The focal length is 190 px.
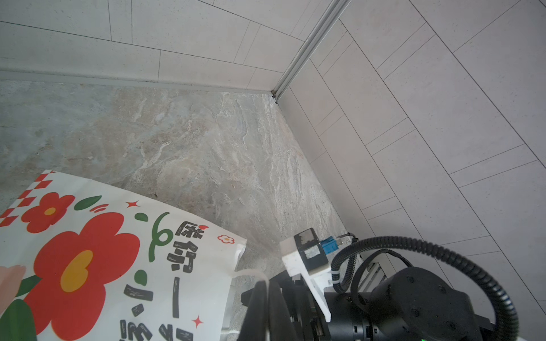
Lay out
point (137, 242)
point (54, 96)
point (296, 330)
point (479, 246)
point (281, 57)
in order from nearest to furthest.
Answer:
point (296, 330) → point (137, 242) → point (54, 96) → point (479, 246) → point (281, 57)

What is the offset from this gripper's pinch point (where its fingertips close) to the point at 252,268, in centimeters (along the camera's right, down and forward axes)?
(-2.7, 13.3, 33.2)

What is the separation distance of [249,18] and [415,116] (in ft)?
1.634

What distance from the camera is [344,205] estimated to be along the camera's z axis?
70.6 cm

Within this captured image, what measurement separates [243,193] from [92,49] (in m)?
0.428

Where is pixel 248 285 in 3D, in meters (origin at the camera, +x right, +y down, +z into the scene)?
(-0.036, 0.210, 0.406)

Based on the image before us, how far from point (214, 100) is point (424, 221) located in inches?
27.48

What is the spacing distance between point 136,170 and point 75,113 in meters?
0.151

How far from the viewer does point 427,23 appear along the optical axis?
1.480 ft

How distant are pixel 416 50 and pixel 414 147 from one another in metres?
0.228

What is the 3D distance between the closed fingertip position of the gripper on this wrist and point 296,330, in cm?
14.6

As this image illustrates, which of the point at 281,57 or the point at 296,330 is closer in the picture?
the point at 296,330

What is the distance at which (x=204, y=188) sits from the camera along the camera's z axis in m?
0.444

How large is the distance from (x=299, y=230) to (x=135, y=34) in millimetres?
584

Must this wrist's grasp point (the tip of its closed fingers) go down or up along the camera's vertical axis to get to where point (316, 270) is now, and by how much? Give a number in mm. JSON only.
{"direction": "down", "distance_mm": 38}

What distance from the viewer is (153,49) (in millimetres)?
448

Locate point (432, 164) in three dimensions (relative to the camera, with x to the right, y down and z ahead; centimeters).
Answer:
(44.4, -4.0, 50.2)

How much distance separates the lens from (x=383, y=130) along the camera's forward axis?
565 millimetres

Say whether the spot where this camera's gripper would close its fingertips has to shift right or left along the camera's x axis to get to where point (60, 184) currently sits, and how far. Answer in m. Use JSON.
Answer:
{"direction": "left", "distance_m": 0.282}

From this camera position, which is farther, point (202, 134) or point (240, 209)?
point (202, 134)

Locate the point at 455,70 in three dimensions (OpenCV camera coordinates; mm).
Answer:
(439, -237, 437)

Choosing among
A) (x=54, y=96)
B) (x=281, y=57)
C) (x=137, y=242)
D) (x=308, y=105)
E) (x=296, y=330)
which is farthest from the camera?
(x=308, y=105)

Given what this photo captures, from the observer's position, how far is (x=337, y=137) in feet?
2.194

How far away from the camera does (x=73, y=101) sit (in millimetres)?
377

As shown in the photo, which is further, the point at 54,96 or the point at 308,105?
the point at 308,105

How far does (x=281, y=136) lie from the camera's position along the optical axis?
26.72 inches

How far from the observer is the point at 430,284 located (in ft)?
0.615
